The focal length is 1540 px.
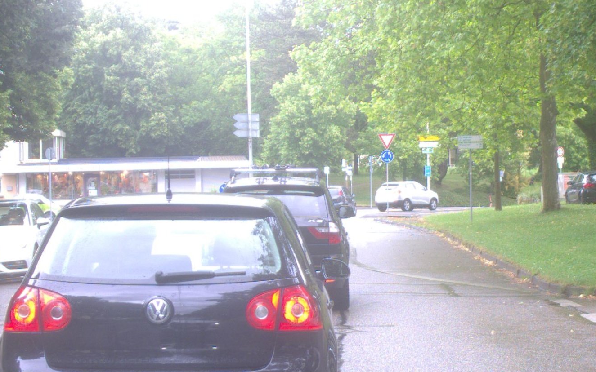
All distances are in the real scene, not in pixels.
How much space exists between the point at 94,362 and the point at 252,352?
28.8 inches

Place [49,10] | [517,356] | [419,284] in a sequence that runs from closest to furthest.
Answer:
[517,356], [419,284], [49,10]

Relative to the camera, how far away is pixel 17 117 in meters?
57.0

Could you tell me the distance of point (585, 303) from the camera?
2005 cm

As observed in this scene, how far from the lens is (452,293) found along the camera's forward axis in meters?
22.0

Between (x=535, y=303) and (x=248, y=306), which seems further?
(x=535, y=303)

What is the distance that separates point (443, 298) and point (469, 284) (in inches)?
125

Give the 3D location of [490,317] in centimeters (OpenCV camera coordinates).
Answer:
(225, 153, 1795)

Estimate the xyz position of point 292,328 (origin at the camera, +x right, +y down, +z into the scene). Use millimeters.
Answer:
(-28, 666, 7220)

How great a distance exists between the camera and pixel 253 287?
7.19m

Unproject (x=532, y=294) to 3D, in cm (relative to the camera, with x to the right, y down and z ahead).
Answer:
(335, 154, 2197)

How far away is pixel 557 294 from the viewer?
72.8 feet

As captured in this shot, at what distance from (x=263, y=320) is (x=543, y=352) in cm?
745

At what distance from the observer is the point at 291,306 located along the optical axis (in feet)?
23.8

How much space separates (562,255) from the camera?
91.7 feet

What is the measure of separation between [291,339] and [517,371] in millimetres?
5718

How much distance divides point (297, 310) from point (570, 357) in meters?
6.97

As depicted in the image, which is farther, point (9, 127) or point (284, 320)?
point (9, 127)

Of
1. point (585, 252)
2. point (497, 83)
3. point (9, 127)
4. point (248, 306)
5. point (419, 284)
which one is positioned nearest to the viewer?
point (248, 306)

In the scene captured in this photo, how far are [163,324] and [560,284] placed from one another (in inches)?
646

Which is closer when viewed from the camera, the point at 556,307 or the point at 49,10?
the point at 556,307

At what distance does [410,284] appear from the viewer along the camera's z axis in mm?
23855

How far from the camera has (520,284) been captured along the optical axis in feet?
79.2
